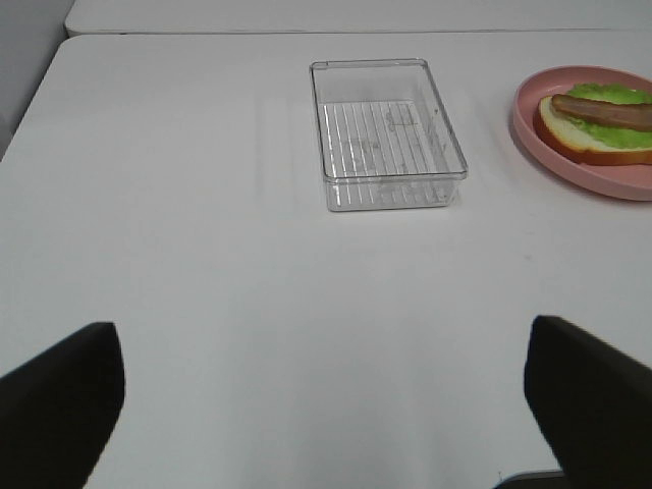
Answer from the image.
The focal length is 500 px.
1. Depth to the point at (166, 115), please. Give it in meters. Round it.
0.57 m, roughly.
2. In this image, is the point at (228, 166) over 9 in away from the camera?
yes
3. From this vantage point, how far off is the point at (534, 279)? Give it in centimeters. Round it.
Around 44 cm.
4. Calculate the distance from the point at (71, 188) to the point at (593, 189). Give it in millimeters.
Looks like 512 mm.
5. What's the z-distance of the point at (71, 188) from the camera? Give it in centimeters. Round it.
The point at (71, 188) sits about 50 cm away.
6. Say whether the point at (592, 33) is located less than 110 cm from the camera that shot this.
yes
